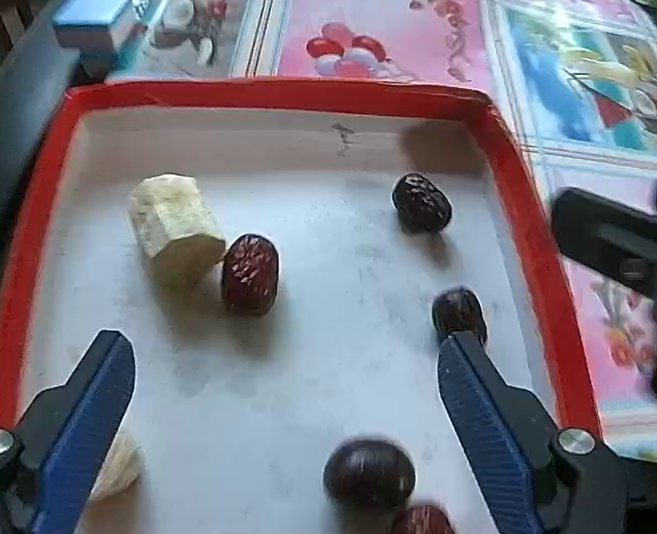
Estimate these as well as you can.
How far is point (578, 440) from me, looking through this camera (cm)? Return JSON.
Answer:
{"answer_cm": 7.8}
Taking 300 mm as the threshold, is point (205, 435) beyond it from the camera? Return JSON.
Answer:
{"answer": false}
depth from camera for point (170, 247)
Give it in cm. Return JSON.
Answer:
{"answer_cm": 17.6}
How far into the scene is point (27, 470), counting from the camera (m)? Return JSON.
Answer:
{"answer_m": 0.068}
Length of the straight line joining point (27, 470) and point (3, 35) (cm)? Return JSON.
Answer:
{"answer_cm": 128.0}
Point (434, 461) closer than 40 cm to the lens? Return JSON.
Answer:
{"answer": true}
